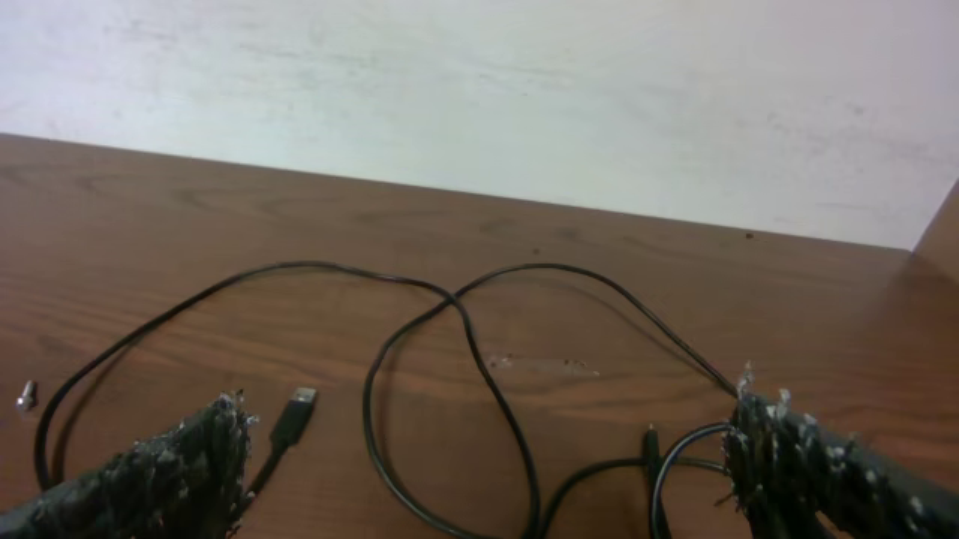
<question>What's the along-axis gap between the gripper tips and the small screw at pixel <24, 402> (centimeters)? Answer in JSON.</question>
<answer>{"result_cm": 14.7}</answer>
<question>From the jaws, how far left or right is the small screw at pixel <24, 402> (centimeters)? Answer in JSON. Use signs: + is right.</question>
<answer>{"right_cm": -26.1}</answer>
